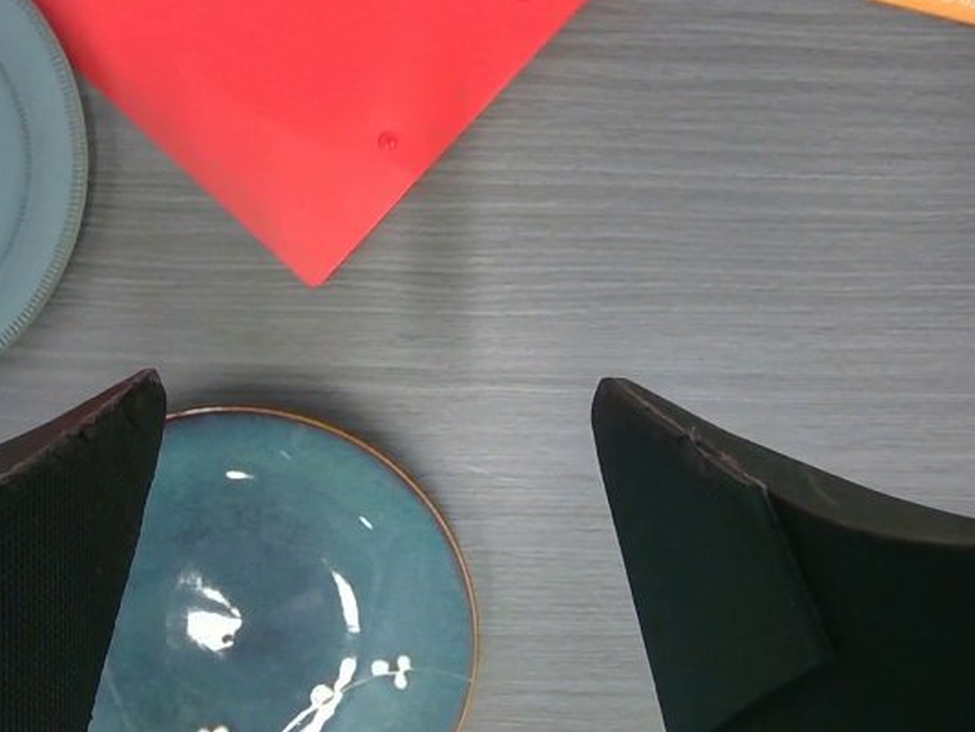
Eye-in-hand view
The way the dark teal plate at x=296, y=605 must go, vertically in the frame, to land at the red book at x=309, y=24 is up.
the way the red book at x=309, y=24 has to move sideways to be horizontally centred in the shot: right.
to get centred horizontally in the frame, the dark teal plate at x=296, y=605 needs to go right.
